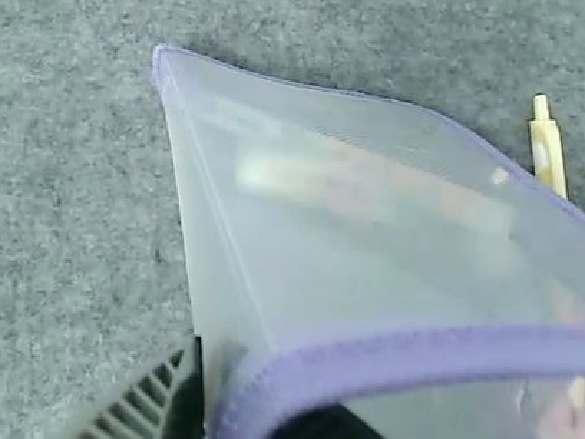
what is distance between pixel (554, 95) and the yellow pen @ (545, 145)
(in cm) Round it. around 3 cm
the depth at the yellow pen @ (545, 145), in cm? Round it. around 30 cm
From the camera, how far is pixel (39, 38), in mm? around 294 mm
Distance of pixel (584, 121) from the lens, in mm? around 306 mm
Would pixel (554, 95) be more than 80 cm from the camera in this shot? no
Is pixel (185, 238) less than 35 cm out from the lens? yes
